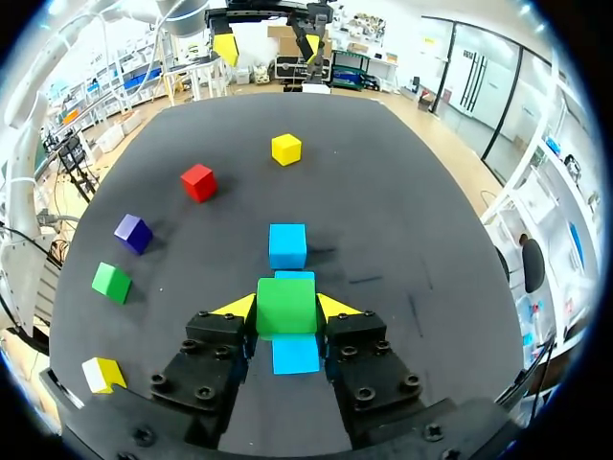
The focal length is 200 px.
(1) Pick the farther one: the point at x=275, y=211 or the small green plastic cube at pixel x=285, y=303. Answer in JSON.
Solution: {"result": "point at x=275, y=211"}
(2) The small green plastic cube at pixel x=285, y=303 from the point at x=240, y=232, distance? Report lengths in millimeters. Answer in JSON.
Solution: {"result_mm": 125}
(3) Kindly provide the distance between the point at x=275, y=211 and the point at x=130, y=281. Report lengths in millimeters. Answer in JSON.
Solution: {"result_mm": 181}
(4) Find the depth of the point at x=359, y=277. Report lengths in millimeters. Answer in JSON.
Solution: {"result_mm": 178}
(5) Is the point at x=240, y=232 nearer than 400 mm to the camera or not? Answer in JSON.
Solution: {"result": true}
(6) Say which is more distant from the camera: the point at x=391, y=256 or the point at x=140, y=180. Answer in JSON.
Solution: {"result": "point at x=140, y=180"}
